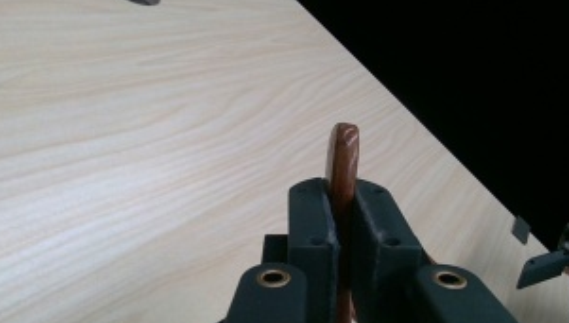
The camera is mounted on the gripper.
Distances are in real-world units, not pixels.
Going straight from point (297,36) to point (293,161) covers 22 cm.
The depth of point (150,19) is 38 cm.
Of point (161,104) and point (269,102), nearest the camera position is point (161,104).
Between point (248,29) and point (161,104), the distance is 18 cm.
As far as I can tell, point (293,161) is 34 cm from the camera.
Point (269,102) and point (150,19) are 13 cm apart.
